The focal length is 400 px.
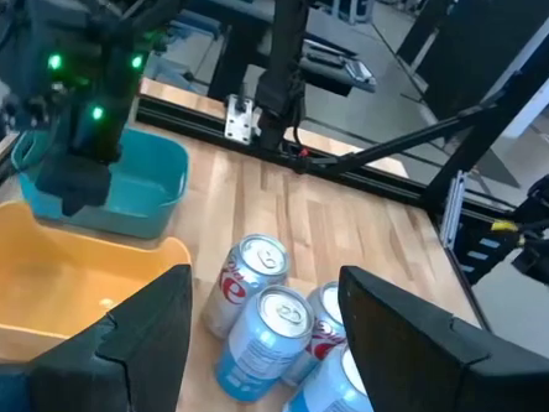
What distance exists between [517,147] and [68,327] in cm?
484.1

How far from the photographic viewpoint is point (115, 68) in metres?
0.328

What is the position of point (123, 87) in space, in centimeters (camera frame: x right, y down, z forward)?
(-13.3, -10.4, 34.0)

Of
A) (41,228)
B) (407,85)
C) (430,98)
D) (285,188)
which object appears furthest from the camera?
(407,85)

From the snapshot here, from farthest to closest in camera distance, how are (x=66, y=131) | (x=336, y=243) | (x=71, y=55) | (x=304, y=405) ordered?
(x=336, y=243) → (x=304, y=405) → (x=66, y=131) → (x=71, y=55)

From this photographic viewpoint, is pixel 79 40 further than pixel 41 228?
No

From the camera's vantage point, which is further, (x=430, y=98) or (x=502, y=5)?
(x=430, y=98)

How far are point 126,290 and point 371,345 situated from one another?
40.9 cm

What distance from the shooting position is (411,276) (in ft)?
2.225

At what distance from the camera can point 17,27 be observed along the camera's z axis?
0.285 meters

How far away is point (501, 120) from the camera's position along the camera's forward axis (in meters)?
0.745

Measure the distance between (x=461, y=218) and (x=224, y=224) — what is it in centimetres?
54.8

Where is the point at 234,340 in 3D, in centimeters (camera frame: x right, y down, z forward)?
(-3.8, 12.6, 36.9)

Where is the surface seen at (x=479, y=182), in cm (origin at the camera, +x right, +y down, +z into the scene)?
(160.9, -18.4, 336.4)

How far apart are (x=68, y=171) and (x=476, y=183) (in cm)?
347.4

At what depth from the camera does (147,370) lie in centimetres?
6.4

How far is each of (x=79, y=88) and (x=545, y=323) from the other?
2689mm

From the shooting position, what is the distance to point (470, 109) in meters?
0.750

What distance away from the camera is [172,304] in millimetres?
79

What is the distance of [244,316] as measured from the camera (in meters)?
0.359

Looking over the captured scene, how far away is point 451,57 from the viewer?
4083 millimetres

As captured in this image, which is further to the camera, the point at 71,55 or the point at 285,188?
the point at 285,188

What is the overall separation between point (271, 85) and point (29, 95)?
0.434 metres
